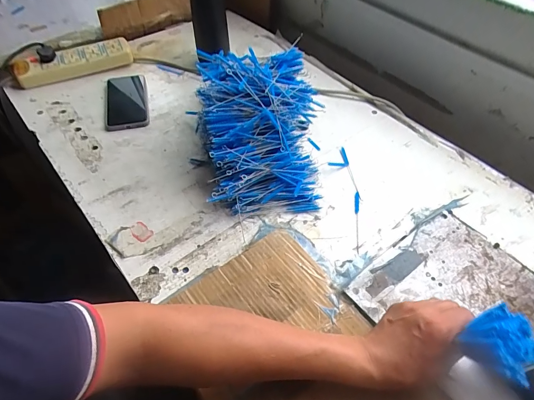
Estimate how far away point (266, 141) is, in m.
0.479
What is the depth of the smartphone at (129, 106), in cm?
66.5
